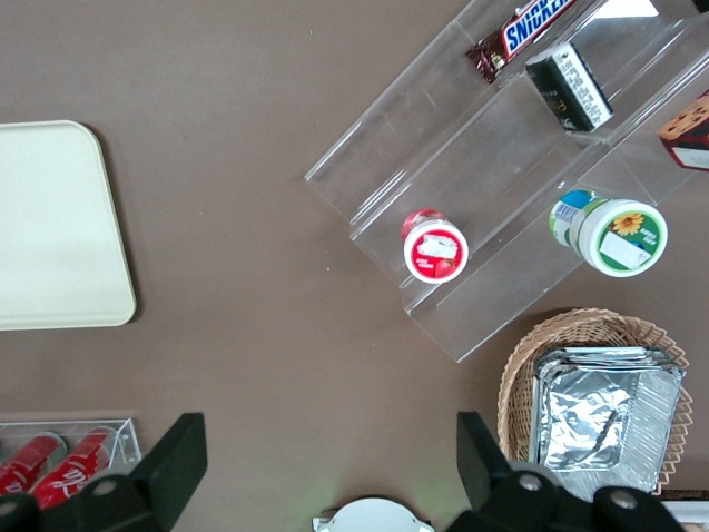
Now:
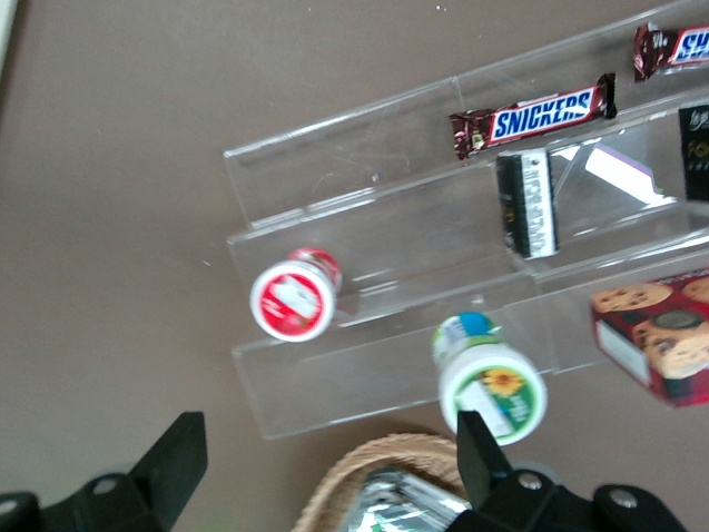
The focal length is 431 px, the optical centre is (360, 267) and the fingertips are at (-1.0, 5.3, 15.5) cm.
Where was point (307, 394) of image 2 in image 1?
[473, 315]
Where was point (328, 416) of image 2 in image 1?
[496, 323]
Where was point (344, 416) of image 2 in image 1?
[508, 318]
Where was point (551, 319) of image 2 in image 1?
[631, 166]
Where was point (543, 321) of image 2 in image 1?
[628, 170]
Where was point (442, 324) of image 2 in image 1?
[551, 212]
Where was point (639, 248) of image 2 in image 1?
[680, 75]
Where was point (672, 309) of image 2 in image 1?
out of view
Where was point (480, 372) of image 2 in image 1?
[609, 224]
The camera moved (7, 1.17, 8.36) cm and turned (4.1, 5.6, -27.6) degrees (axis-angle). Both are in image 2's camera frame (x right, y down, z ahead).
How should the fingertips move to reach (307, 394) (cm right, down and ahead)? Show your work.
Match in image 1: (473, 315)
Lens distortion: small
Corrected for the turn = (473, 315) rotated by (-4.1, -5.6, 27.6) degrees = (390, 381)
Shift in x = 390 - 307 = 83 px
Pixels from centre = 390 - 360 = 30 px
Depth = (focal length * move right - pixels from centre * move ahead) / shift = (431 * 7 - 30 * 8.36) / 83 = (3017 - 250.8) / 83 = 2766.2 / 83 = 33.3 cm
Right of the camera = (x - centre x) * depth / focal length = (307 - 360) * 33.3 / 431 = -4.1 cm
Down from the camera = (y - centre y) * depth / focal length = (394 - 267) * 33.3 / 431 = 9.8 cm
From the fingertips = (right, down, depth) - fingertips = (-4.1, 9.8, 33.3) - (-1.0, 5.3, 15.5) = (-3.1, 4.5, 17.8) cm
Between the fingers? no
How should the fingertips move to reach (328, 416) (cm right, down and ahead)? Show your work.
Match in image 1: (496, 323)
Lens distortion: small
Corrected for the turn = (496, 323) rotated by (-4.1, -5.6, 27.6) degrees = (406, 399)
Shift in x = 406 - 328 = 78 px
Pixels from centre = 406 - 360 = 46 px
Depth = (focal length * move right - pixels from centre * move ahead) / shift = (431 * 7 - 46 * 8.36) / 78 = (3017 - 384.56) / 78 = 2632.44 / 78 = 33.7 cm
Right of the camera = (x - centre x) * depth / focal length = (328 - 360) * 33.7 / 431 = -2.5 cm
Down from the camera = (y - centre y) * depth / focal length = (416 - 267) * 33.7 / 431 = 11.7 cm
From the fingertips = (right, down, depth) - fingertips = (-2.5, 11.7, 33.7) - (-1.0, 5.3, 15.5) = (-1.5, 6.4, 18.2) cm
Between the fingers? no
